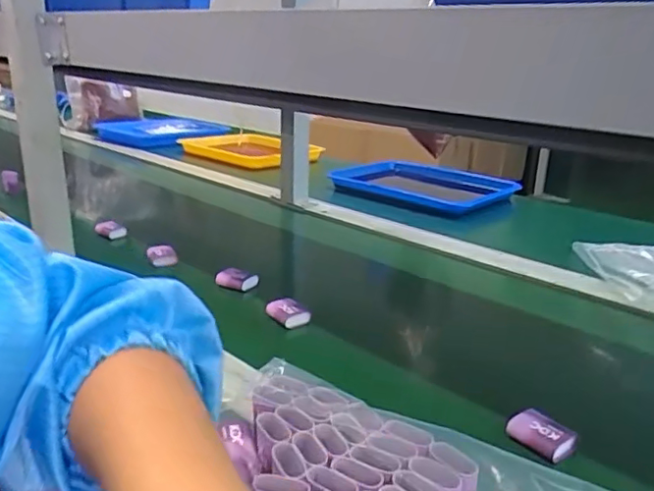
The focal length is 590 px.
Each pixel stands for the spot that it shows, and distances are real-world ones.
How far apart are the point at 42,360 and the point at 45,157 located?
1.818 feet

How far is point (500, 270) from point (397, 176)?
0.606 metres

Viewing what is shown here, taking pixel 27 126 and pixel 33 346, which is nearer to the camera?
pixel 33 346

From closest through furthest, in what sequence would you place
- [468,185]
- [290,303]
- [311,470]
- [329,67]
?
[311,470] < [329,67] < [290,303] < [468,185]

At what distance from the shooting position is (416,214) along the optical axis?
107.5 cm

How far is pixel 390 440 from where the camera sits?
381mm

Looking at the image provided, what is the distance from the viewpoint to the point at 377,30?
0.405 meters

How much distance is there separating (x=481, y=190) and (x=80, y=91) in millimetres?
1358

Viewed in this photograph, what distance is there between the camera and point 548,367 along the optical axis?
802mm

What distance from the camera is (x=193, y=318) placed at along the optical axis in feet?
1.023

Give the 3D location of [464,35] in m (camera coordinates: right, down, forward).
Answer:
(0.084, -0.128, 0.357)

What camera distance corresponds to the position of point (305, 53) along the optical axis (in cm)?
48.1

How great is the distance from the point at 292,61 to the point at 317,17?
8.9 centimetres

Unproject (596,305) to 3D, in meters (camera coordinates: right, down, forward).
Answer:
(0.325, 0.073, 0.707)

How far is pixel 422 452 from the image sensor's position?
37.2cm

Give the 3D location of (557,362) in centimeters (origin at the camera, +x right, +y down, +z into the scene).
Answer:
(30.8, 15.7, 78.5)

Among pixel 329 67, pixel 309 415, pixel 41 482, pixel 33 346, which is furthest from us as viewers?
pixel 329 67

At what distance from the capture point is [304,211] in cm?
107.6

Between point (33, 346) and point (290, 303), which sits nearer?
point (33, 346)

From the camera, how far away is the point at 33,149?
0.742m

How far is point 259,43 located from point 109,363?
335 millimetres

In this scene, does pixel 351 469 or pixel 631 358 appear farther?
pixel 631 358

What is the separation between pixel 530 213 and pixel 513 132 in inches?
33.77
